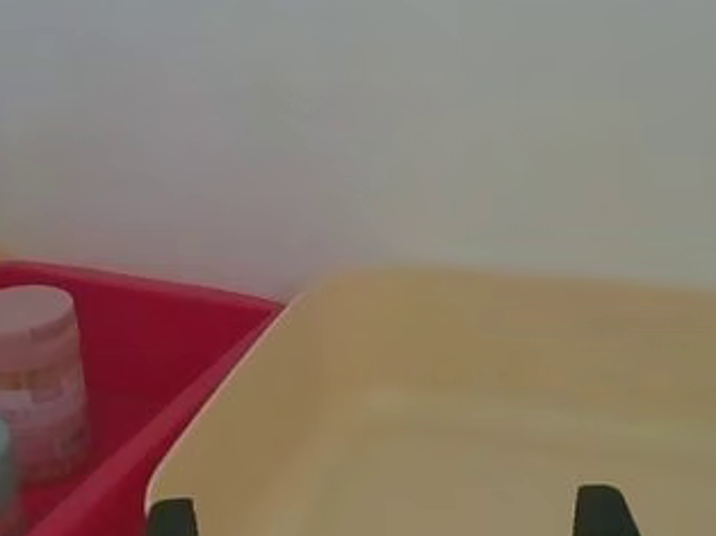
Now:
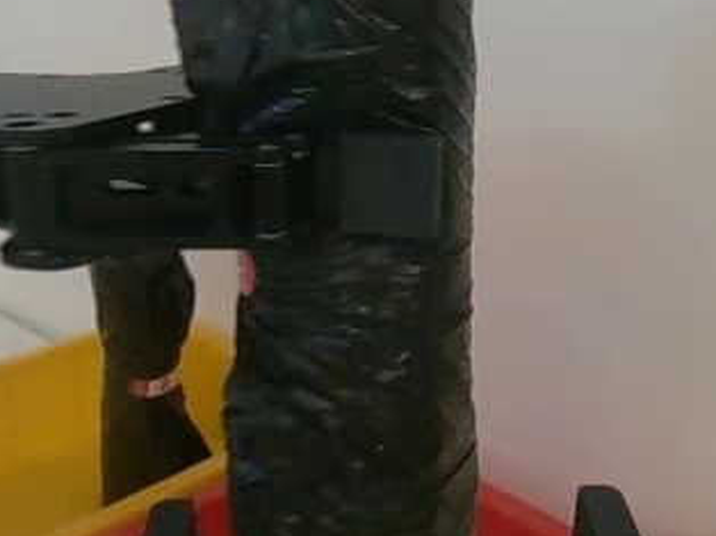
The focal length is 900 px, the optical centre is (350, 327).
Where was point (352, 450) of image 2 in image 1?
moved
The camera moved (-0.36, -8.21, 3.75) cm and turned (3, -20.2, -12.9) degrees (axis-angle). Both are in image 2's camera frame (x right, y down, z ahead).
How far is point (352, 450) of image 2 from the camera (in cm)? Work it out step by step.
Match in image 1: it moved, so can't triangulate
Estimated depth ≈ 17.5 cm
